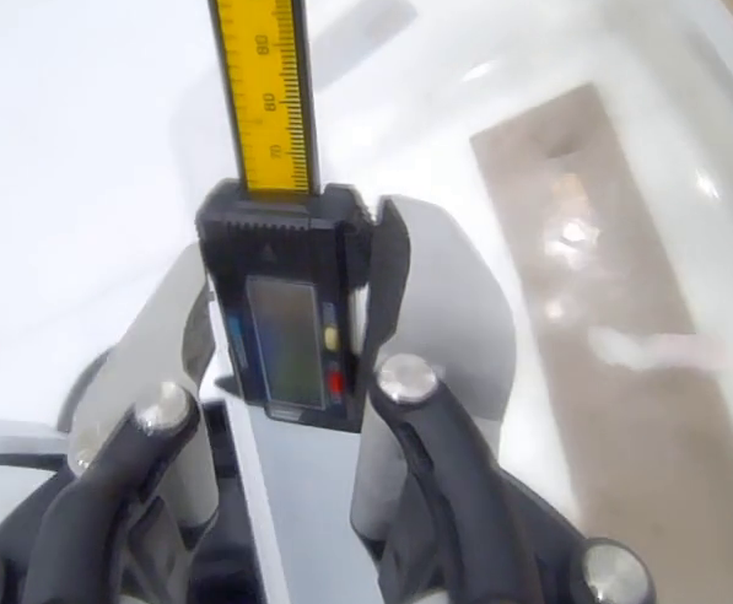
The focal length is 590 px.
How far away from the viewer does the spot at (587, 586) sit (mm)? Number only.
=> 73
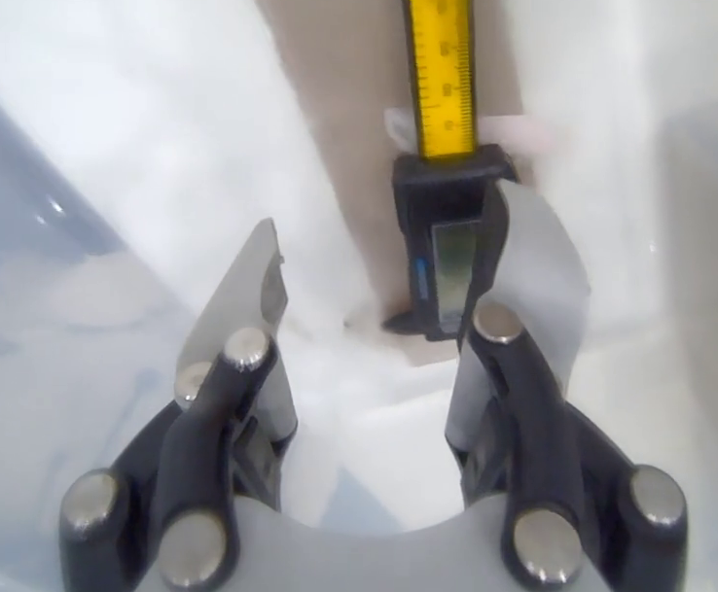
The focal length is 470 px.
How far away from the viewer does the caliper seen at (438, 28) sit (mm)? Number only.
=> 100
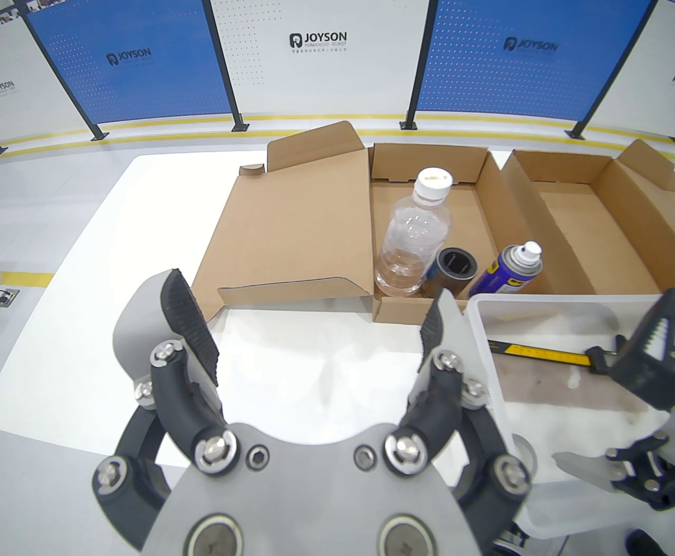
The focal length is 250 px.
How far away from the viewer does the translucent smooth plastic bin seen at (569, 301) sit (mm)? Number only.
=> 247
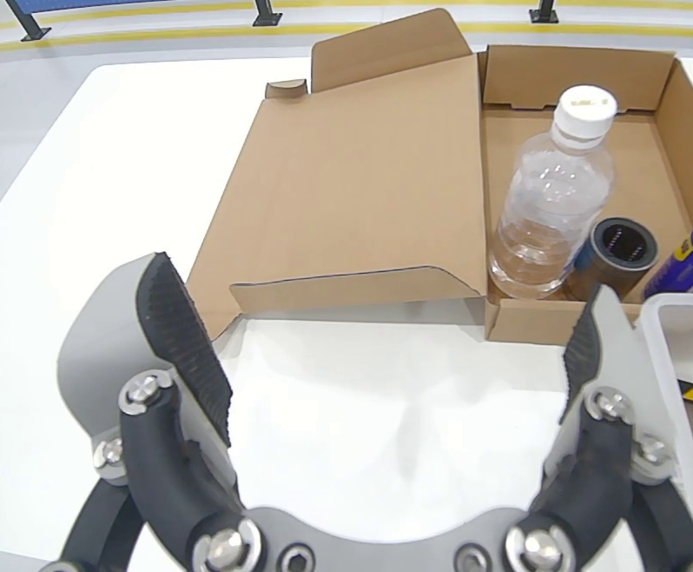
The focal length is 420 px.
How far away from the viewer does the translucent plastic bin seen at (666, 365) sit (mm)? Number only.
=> 216
